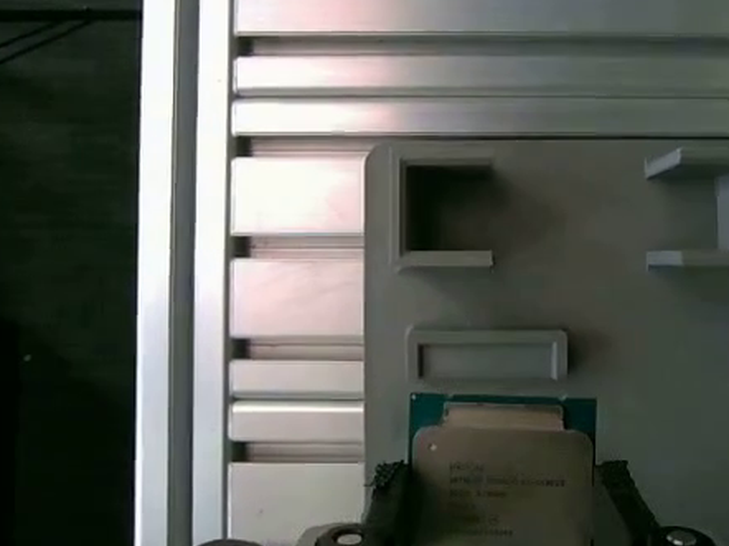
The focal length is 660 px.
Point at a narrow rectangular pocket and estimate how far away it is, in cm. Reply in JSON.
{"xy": [487, 355], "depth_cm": 23.7}
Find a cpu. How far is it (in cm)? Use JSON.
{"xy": [500, 479], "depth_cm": 15.1}
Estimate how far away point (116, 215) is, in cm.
110.2
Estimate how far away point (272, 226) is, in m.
0.257
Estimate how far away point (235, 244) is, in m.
0.260
